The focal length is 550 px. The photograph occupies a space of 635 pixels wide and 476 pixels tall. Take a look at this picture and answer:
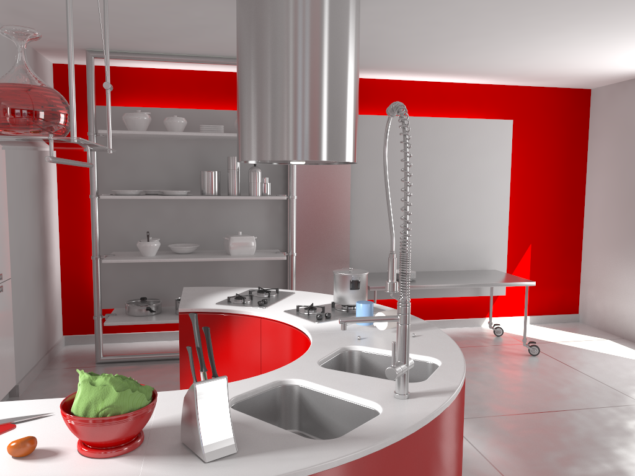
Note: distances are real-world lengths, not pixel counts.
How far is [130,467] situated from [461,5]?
3040 mm

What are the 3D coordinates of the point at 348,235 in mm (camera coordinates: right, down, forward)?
(294, -21, 5265)

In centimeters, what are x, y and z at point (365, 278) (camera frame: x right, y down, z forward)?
(25, 21, 284)

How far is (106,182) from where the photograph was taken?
15.9 feet

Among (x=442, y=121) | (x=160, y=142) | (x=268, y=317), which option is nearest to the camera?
(x=268, y=317)

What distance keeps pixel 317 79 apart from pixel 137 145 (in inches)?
109

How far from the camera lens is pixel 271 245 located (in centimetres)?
520

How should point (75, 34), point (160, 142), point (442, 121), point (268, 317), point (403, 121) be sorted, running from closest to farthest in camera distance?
point (403, 121)
point (268, 317)
point (75, 34)
point (160, 142)
point (442, 121)

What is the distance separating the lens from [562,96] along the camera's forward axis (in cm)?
596

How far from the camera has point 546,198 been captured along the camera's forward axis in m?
6.04

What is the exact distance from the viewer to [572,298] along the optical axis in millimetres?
6234

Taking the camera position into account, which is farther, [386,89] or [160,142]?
[386,89]

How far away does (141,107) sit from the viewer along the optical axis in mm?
4855

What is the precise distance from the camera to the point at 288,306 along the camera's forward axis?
117 inches

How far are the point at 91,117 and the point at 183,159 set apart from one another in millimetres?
849

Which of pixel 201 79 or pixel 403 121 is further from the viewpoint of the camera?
pixel 201 79

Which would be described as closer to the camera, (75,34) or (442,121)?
(75,34)

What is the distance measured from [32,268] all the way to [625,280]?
5.50 meters

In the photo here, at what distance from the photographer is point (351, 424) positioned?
1.73 meters

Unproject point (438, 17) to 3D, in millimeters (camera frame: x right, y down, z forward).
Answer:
(768, -1404, 3504)

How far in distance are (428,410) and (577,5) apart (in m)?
2.76

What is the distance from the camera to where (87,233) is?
203 inches

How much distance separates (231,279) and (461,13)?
3022mm
